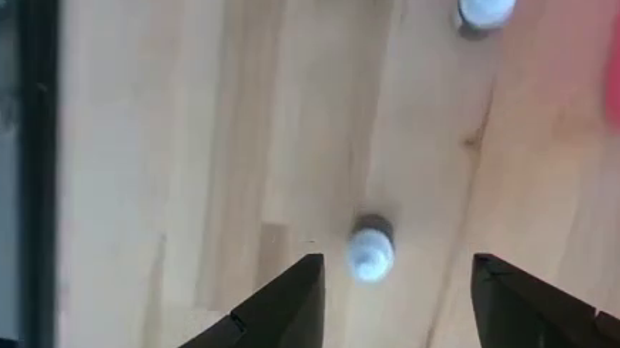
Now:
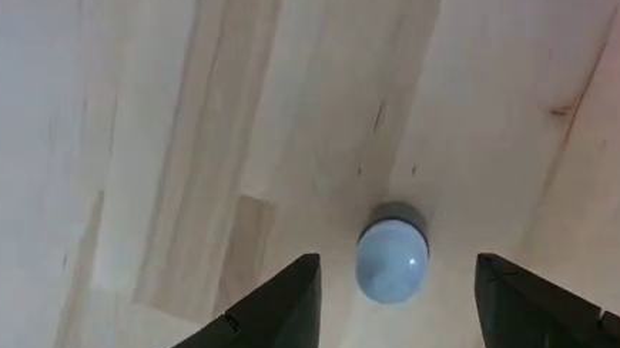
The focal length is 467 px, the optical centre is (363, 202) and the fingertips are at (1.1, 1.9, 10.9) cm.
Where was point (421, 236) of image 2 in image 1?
[387, 237]
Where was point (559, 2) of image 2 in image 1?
[459, 71]
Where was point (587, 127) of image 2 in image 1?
[489, 151]
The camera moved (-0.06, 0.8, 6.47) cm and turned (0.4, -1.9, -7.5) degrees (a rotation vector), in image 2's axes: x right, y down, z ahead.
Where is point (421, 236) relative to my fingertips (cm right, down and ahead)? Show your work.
Match in image 1: (387, 237)
Lens distortion: small
With the camera's turn undone = (387, 237) rotated by (-0.4, 1.9, 7.5) degrees = (398, 244)
Shift in x = 398 - 421 = -23 px
Pixels from centre = 398 - 363 = 35 px
Depth = (focal length × move right - pixels from centre × move ahead) / shift = (467 × (-0.06) - 35 × 6.47) / (-23) = (-28.02 - 226.45) / (-23) = -254.47 / (-23) = 11.1 cm
Right of the camera = (x - centre x) × depth / focal length = (421 - 363) × 11.1 / 467 = 1.4 cm
Down from the camera = (y - centre y) × depth / focal length = (236 - 202) × 11.1 / 467 = 0.8 cm
From the fingertips = (right, down, depth) - fingertips = (1.4, 0.8, 11.1) - (1.1, 1.9, 10.9) = (0.3, -1.1, 0.2) cm
Between the fingers? yes
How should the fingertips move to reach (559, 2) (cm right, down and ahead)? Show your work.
Match in image 1: (459, 71)
Lens distortion: small
With the camera's turn undone = (459, 71) rotated by (-0.4, 1.9, 7.5) degrees = (491, 88)
Shift in y = 88 - 2 = 86 px
Pixels from centre = 88 - 202 = -114 px
Depth = (focal length × move down - pixels from centre × move ahead) / shift = (467 × 0.8 - (-114) × 6.47) / 86 = (373.6 - (-737.58)) / 86 = 1111.18 / 86 = 12.9 cm
Right of the camera = (x - centre x) × depth / focal length = (559 - 363) × 12.9 / 467 = 5.4 cm
Down from the camera = (y - centre y) × depth / focal length = (2 - 202) × 12.9 / 467 = -5.5 cm
From the fingertips = (right, down, depth) - fingertips = (5.4, -5.5, 12.9) - (1.1, 1.9, 10.9) = (4.3, -7.4, 2.0) cm
Between the fingers? no
